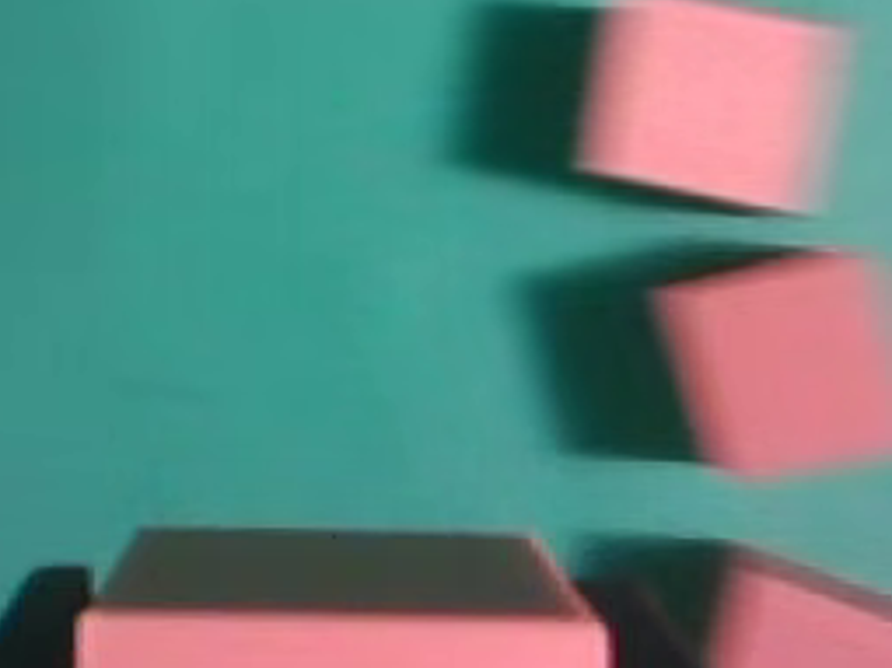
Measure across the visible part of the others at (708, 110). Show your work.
True size ~ 2.9 cm
Opposite edges: (692, 196), (730, 4)
Apparent size = sqrt((730 - 692)**2 + (196 - 4)**2) = 196 px
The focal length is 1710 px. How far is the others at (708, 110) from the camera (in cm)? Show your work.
Distance = focal length * true size / apparent size = 1710 * 2.9 / 196 = 25.3 cm
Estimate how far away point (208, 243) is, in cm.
29.5
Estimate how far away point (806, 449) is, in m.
0.252
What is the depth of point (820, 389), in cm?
25.1
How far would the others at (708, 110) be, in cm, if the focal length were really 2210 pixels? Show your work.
Distance = focal length * true size / apparent size = 2210 * 2.9 / 196 = 32.7 cm
